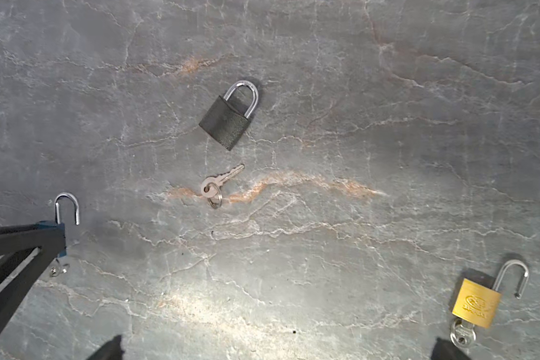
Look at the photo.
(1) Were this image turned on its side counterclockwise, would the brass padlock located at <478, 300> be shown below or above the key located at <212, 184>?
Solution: Above.
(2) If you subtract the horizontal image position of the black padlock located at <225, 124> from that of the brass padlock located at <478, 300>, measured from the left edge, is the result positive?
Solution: Yes.
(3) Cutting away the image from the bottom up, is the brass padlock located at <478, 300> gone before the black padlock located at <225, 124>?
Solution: Yes.
